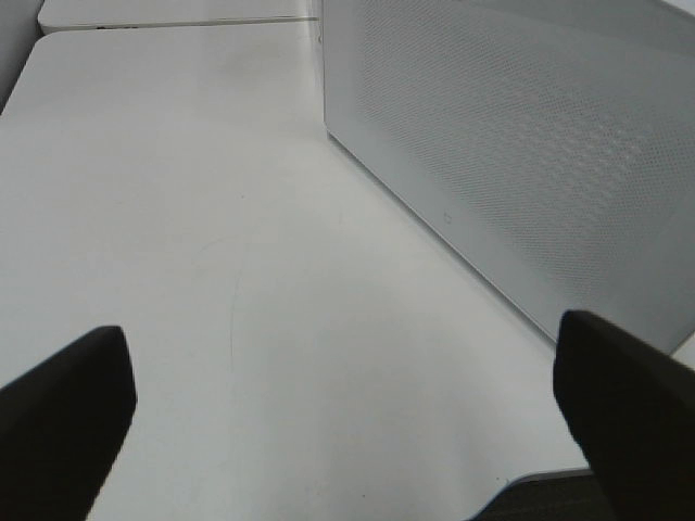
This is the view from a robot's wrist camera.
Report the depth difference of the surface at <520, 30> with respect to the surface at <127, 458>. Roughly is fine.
Approximately -0.05m.

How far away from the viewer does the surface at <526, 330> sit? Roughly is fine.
Approximately 0.41m.

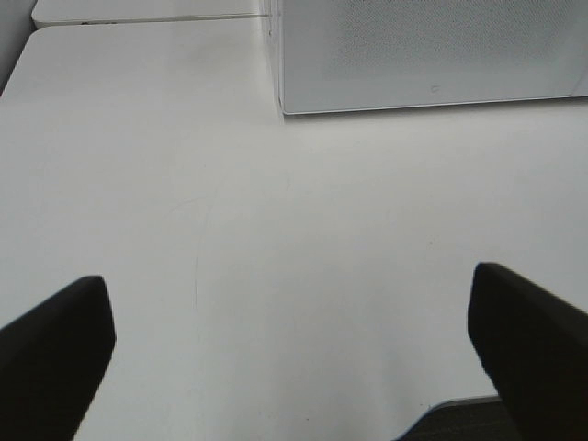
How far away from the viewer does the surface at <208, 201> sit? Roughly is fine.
Approximately 0.46m.

